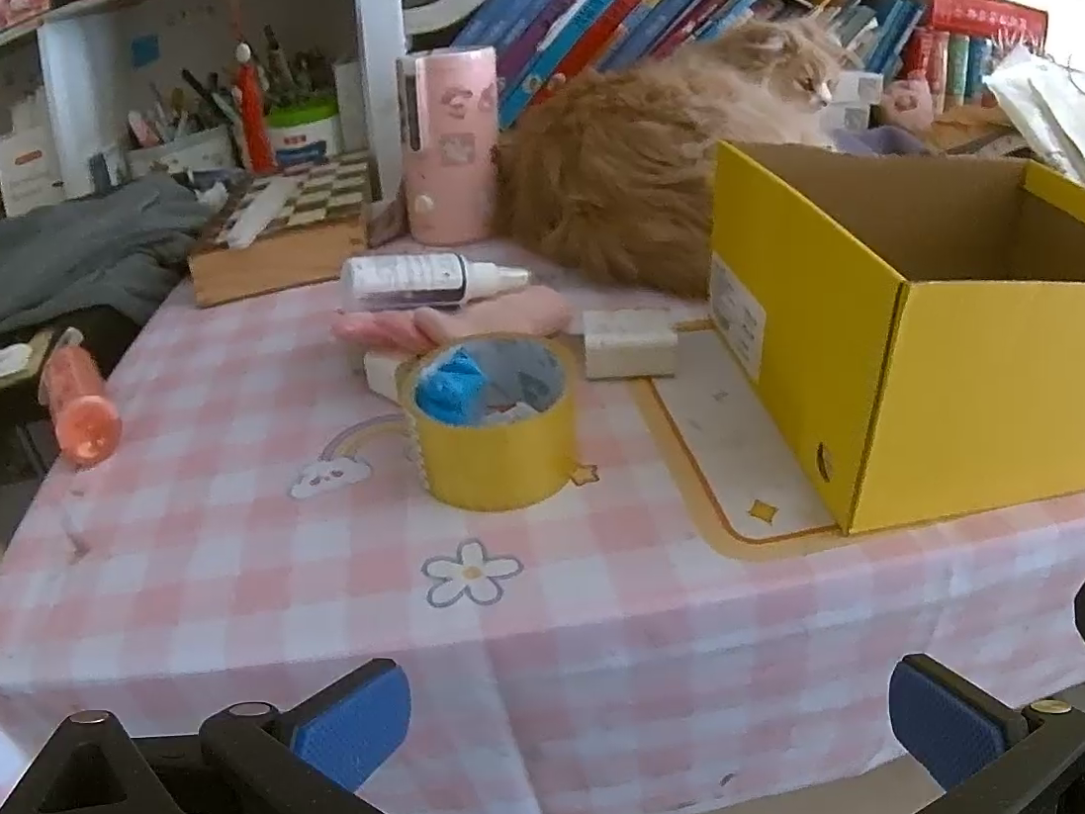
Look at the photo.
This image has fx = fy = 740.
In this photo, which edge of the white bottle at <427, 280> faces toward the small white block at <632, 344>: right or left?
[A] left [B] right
B
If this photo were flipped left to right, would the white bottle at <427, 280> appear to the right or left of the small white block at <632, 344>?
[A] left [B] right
B
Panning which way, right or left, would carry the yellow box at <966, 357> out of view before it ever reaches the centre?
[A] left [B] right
A
